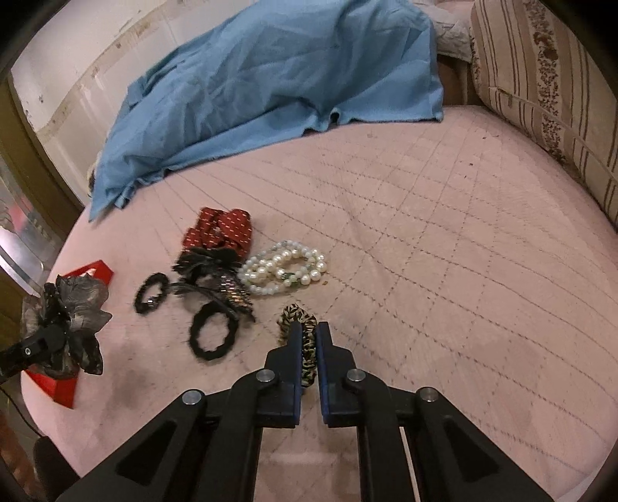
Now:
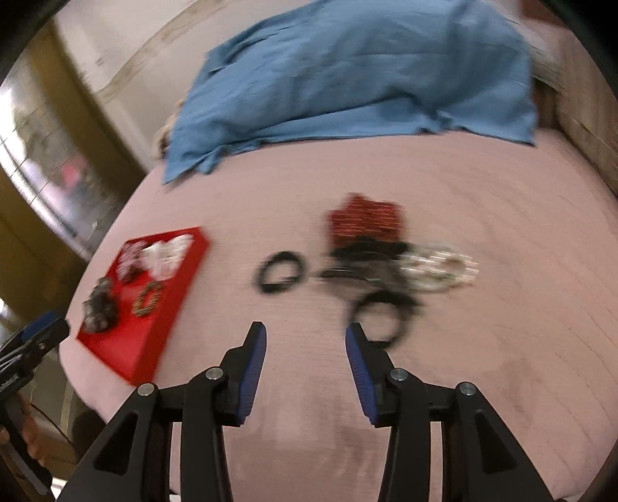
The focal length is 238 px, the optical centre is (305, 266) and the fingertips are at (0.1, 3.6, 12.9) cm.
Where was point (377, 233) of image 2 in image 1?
[216, 243]
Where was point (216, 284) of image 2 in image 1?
[111, 310]
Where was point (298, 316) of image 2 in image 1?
[160, 332]
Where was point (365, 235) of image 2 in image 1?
[201, 248]
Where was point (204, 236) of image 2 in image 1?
[110, 267]
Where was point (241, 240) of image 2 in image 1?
[134, 267]
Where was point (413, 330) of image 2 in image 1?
[246, 338]
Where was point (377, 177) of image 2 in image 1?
[248, 187]
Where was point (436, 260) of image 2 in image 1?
[276, 261]
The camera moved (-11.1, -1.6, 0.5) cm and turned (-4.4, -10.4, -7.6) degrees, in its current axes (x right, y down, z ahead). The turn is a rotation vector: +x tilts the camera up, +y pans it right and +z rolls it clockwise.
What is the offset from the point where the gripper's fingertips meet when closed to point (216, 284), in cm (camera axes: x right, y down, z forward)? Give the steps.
Same point in image 1: (111, 310)
Lens distortion: too large to triangulate
Estimated depth ≈ 28.6 cm
Right of the camera ≈ -11.3 cm
Down from the camera ≈ 2.3 cm
Offset = (right, down, depth) − fingertips = (-11.3, 2.3, 28.6) − (0.1, 3.6, 12.9) = (-11.4, -1.3, 15.7) cm
Between the fingers? no
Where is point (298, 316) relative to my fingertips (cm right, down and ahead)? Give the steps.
Same point in image 1: (160, 332)
Lens distortion: too large to triangulate
Estimated depth ≈ 22.6 cm
Right of the camera = (x − centre x) × depth ÷ focal length = (298 − 305) × 22.6 ÷ 238 = -0.7 cm
Down from the camera = (y − centre y) × depth ÷ focal length = (316 − 266) × 22.6 ÷ 238 = 4.7 cm
Offset = (right, down, depth) − fingertips = (-0.7, 4.7, 22.6) − (0.1, 3.6, 12.9) = (-0.8, 1.1, 9.7) cm
Between the fingers? no
